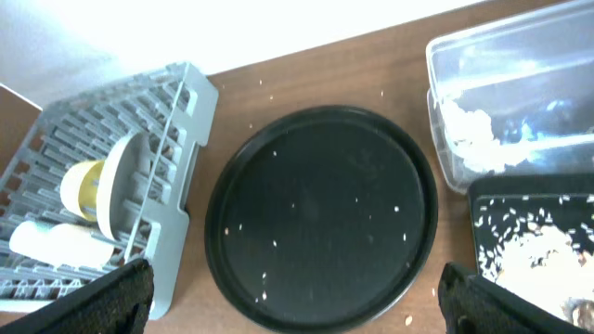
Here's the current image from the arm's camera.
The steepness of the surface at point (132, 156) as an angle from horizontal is 61 deg.
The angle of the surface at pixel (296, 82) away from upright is 90 deg.
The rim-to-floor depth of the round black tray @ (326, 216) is 16 millimetres.
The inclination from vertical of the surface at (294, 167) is 90 deg.
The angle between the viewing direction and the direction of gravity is 37 deg.
